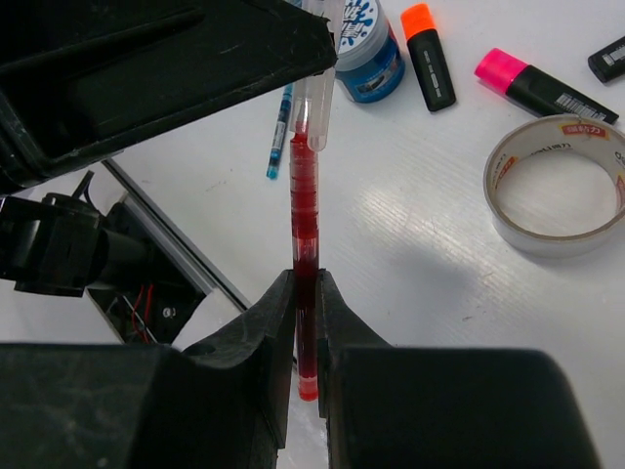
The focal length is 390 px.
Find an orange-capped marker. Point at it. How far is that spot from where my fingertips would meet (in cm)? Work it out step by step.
Where the fingertips would meet: pixel (305, 281), depth: about 14.9 cm
Orange-capped marker: pixel (428, 54), depth: about 32.8 cm
Ahead = object depth - fingertip depth = 32.8 - 14.9 = 17.9 cm
Right of the fingertips: about 9.8 cm
Down from the fingertips: about -17.2 cm
Total distance = sqrt(ahead^2 + right^2 + down^2) = sqrt(17.9^2 + 9.8^2 + (-17.2)^2) = 26.7 cm
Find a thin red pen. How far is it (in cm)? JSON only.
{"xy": [306, 195], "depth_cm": 13.0}
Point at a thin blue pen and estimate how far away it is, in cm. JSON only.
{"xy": [279, 137], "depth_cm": 39.1}
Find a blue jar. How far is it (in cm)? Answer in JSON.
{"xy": [369, 49], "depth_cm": 30.1}
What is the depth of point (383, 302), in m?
0.306
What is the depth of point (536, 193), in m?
0.275
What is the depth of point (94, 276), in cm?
37.0
